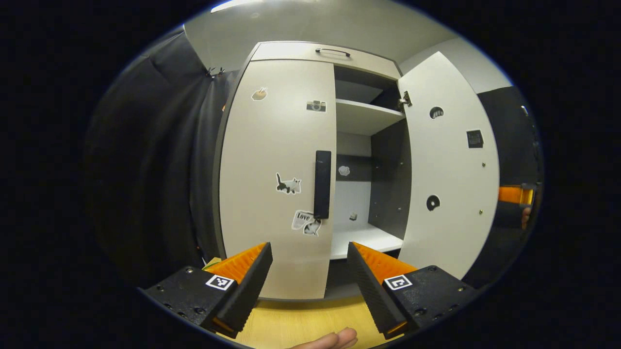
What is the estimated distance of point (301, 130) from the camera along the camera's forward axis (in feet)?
1.008

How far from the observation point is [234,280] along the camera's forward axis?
0.065 metres

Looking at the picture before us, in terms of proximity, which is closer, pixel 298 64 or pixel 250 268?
pixel 250 268

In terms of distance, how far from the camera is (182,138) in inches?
21.76

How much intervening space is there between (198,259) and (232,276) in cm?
88.9

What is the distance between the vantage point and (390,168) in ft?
1.570

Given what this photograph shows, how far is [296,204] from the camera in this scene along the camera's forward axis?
0.986ft

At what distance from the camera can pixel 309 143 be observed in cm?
30.8

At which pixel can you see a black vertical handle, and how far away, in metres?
(322, 184), 0.282 metres

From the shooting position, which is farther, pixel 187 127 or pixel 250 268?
pixel 187 127

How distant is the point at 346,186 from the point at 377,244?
30.3 centimetres

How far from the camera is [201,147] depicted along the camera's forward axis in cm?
66.5

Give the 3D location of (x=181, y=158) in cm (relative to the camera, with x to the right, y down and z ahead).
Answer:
(-63.1, -10.1, 56.5)

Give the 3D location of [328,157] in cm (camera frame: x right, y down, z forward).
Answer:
(3.4, -4.1, 28.1)

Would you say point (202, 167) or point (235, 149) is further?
point (202, 167)

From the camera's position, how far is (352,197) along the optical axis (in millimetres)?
625

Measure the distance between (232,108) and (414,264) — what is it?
0.637 metres

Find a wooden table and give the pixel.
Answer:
(300,325)

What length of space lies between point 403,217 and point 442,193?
0.570 ft
